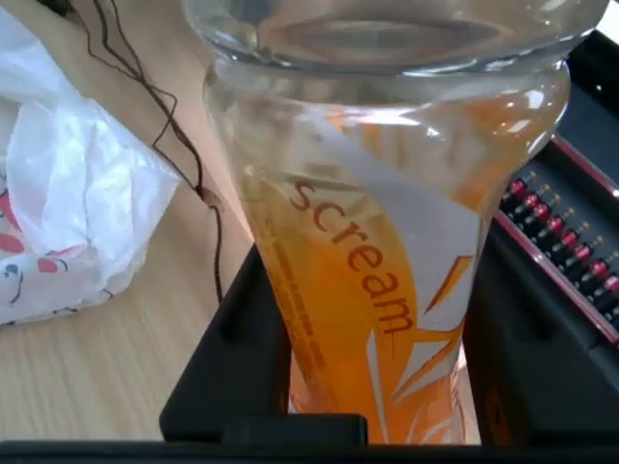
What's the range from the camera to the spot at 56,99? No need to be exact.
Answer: I'd estimate 365 mm.
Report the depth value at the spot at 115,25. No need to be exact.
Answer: Depth: 769 mm.
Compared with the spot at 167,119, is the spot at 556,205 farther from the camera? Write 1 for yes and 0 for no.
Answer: 1
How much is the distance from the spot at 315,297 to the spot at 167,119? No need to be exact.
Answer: Best guess: 620 mm.
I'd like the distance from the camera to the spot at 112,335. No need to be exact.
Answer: It's 287 mm away.
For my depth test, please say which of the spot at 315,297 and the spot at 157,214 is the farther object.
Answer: The spot at 157,214 is deeper.
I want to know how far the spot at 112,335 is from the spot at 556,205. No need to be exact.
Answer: That's roughly 2020 mm.
